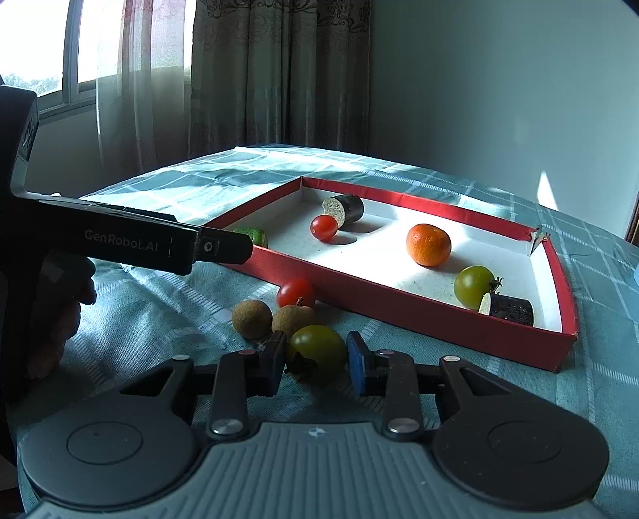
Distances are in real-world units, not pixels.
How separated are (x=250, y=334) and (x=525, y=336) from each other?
6.96 inches

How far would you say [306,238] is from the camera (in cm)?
30.8

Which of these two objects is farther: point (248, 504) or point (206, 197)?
point (206, 197)

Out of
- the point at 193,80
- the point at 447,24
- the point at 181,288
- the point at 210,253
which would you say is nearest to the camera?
the point at 210,253

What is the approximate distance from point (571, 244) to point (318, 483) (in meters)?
0.494

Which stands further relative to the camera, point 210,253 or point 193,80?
point 193,80

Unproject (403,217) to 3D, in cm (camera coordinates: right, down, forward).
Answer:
(10.1, -5.0, 35.0)

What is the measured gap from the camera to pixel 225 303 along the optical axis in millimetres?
218

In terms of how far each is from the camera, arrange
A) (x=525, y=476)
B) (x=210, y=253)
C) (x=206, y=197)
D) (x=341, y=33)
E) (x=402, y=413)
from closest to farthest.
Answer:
1. (x=525, y=476)
2. (x=402, y=413)
3. (x=210, y=253)
4. (x=206, y=197)
5. (x=341, y=33)

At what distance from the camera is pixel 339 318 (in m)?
0.209

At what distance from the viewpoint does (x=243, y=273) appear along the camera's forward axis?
0.252 m

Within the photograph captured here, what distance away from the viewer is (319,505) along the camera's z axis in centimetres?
3.6

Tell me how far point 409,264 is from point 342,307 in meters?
0.094

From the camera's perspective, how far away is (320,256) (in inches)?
10.94

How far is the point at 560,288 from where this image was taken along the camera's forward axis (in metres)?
0.198

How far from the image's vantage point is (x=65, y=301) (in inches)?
4.98

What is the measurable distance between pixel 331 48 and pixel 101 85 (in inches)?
36.60

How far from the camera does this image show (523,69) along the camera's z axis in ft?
2.342

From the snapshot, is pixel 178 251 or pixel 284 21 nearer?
pixel 178 251

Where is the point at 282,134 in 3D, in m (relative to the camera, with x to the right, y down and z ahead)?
(-0.142, -0.488, 1.092)

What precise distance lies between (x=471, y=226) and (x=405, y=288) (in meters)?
0.144

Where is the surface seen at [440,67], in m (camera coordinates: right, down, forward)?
(0.490, -0.782, 0.964)

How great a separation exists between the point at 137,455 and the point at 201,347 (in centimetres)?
13.8
